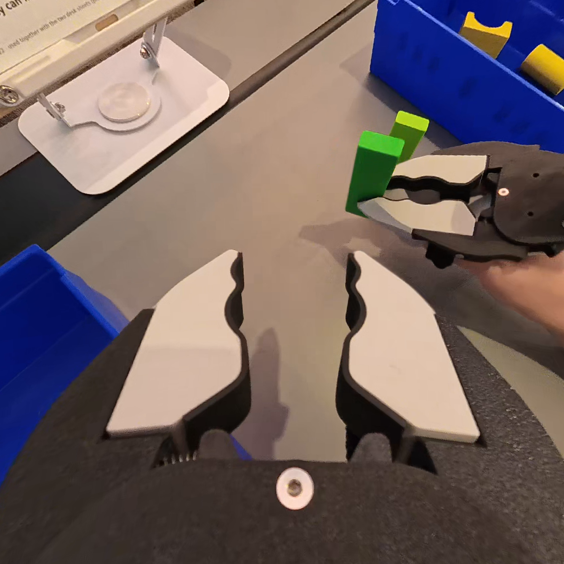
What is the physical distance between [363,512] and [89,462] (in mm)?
49

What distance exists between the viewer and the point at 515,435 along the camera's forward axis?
6.0cm

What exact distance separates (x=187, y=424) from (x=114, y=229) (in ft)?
1.11

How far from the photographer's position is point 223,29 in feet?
1.43

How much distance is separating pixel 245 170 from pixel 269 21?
0.26 meters

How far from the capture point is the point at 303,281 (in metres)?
0.33

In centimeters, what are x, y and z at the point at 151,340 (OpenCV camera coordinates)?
(-3.4, 1.5, 8.4)

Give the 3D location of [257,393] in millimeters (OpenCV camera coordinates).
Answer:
(-22, 104, 295)

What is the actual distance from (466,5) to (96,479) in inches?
25.24

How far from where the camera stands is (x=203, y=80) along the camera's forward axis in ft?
1.32

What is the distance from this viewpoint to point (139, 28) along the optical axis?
248 mm

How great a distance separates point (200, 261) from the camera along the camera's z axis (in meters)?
0.33

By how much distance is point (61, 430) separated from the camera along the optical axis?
0.210 ft

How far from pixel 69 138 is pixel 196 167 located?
15.7 centimetres

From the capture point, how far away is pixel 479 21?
1.374 feet

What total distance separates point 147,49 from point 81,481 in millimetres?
483

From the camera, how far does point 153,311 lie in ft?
0.31

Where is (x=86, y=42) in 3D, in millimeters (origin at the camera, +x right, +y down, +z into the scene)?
(-145, -180, 232)
